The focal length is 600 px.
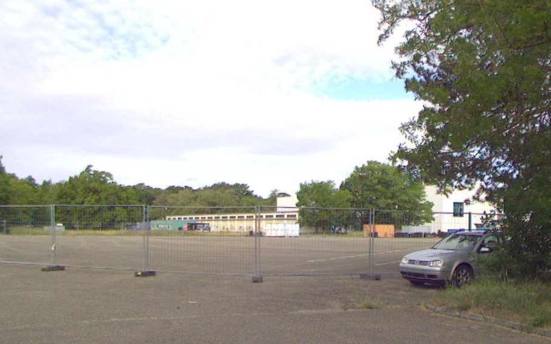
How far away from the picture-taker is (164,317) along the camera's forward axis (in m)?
9.32

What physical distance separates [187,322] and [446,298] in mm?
5436

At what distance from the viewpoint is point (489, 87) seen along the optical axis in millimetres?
11339

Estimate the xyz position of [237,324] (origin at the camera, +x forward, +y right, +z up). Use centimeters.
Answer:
(881, -57, -220)

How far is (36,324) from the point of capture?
28.0ft

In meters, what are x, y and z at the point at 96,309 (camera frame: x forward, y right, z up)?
(10.02, -3.03, -2.24)

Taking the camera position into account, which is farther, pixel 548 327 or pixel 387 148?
pixel 387 148

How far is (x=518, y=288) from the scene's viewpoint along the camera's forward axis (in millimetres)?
10335

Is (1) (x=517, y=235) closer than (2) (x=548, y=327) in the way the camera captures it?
No

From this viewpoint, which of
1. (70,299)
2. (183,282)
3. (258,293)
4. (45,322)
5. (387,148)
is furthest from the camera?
(183,282)

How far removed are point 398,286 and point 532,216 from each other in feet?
13.4

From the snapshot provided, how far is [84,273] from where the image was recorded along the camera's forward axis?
54.6 feet

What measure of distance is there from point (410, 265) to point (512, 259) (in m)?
2.94

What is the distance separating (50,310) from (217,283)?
17.2 feet

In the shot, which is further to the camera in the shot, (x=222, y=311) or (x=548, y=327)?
(x=222, y=311)

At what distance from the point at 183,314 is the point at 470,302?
517 centimetres

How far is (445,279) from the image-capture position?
1283 cm

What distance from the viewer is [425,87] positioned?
10742 mm

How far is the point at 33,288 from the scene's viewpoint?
12.9 meters

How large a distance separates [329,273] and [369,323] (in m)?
8.47

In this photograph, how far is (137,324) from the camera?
28.5 feet

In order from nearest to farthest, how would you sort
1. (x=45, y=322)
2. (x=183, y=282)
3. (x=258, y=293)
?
(x=45, y=322) → (x=258, y=293) → (x=183, y=282)

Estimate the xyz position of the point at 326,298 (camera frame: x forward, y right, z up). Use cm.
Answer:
(1234, 106, -254)
